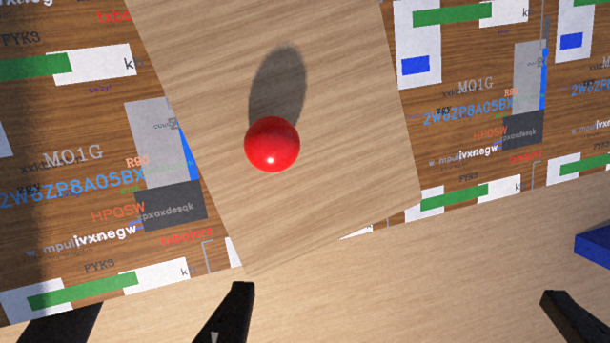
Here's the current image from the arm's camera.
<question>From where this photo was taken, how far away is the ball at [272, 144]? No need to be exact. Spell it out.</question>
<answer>Forty centimetres.</answer>
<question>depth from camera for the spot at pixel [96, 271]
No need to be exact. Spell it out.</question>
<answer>Forty-five centimetres.</answer>
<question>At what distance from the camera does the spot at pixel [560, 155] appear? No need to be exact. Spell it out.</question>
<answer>Sixty centimetres.</answer>
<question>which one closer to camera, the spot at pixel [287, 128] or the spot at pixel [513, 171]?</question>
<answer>The spot at pixel [287, 128].</answer>
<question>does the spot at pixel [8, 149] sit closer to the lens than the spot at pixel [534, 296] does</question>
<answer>Yes.</answer>
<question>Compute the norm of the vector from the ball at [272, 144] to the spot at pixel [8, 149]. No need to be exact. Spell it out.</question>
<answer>Twenty-eight centimetres.</answer>
